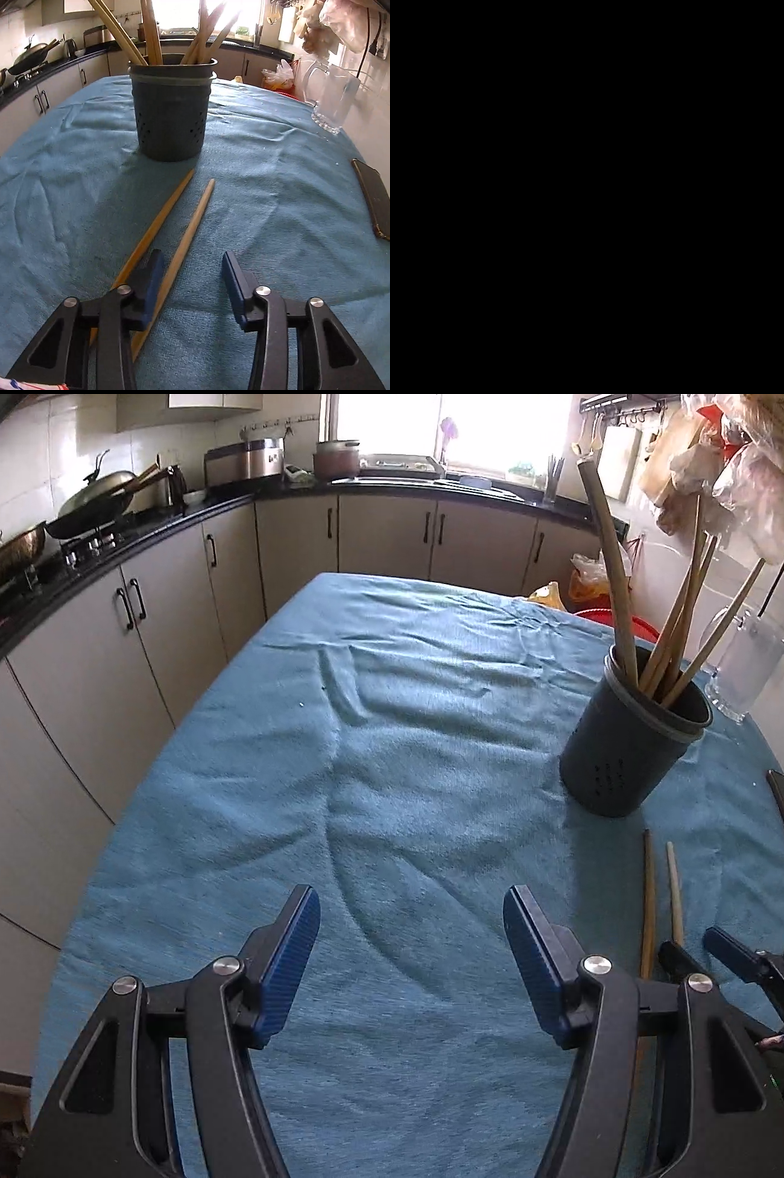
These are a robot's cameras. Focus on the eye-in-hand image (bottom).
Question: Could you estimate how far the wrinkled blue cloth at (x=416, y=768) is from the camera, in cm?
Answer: Measured from the camera, the wrinkled blue cloth at (x=416, y=768) is 25.5 cm away.

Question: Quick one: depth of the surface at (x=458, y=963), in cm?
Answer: From the viewpoint of this photo, the surface at (x=458, y=963) is 17.4 cm away.

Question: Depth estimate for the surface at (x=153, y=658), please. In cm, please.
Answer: The camera is separated from the surface at (x=153, y=658) by 88.4 cm.

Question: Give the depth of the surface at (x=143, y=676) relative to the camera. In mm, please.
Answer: The z-distance from the camera to the surface at (x=143, y=676) is 860 mm.

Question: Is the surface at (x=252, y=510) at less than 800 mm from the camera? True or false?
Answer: False

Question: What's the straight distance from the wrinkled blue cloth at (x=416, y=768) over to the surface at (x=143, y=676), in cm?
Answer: The segment joining the wrinkled blue cloth at (x=416, y=768) and the surface at (x=143, y=676) has a length of 100.1 cm.

